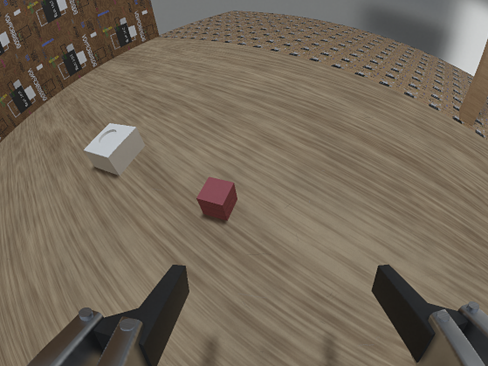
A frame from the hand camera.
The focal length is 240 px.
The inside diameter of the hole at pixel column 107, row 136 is 0.028 metres.
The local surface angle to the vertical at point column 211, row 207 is 1°.
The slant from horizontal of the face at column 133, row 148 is 90°.
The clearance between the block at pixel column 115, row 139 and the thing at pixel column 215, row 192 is 0.133 metres.
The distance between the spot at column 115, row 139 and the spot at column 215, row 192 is 0.165 metres.
